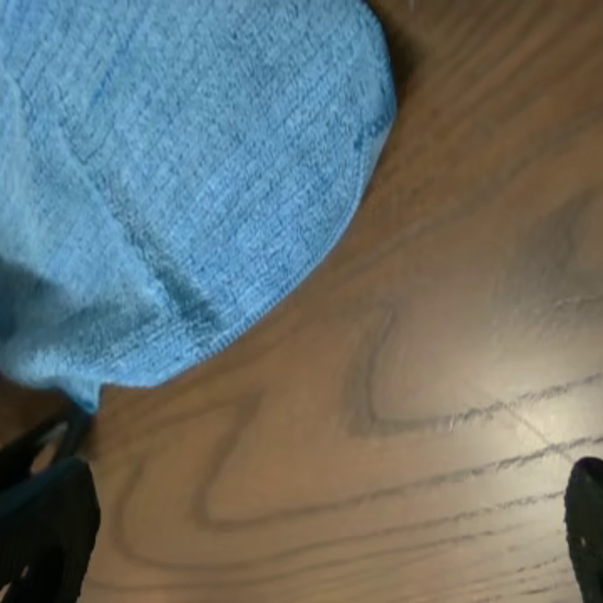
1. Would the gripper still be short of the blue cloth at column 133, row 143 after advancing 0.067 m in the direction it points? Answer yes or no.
Yes
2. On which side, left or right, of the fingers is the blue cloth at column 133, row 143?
For alignment with the blue cloth at column 133, row 143, the direction of travel is left.
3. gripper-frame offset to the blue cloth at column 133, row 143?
In the end effector's frame, the offset from the fingertips to the blue cloth at column 133, row 143 is 0.082 m left, 0.036 m up and 0.166 m forward.
